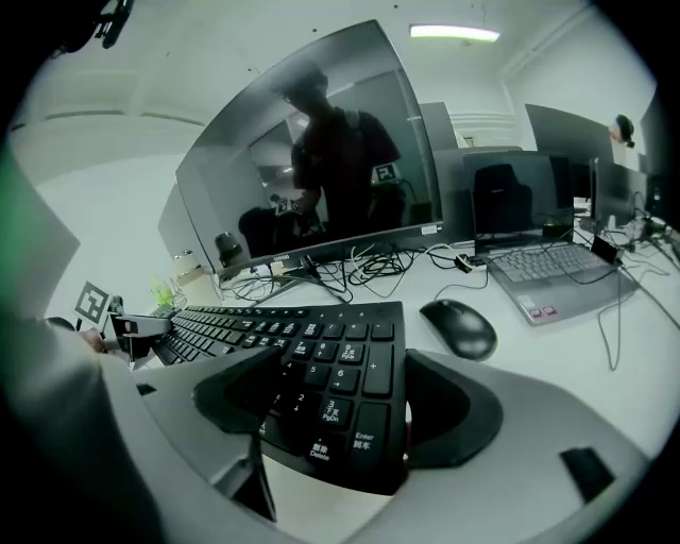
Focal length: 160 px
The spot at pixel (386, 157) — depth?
19.7 centimetres
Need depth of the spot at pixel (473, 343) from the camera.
13.3 centimetres
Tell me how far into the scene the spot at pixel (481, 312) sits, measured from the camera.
18.2 centimetres
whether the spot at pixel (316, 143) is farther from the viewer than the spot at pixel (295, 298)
no
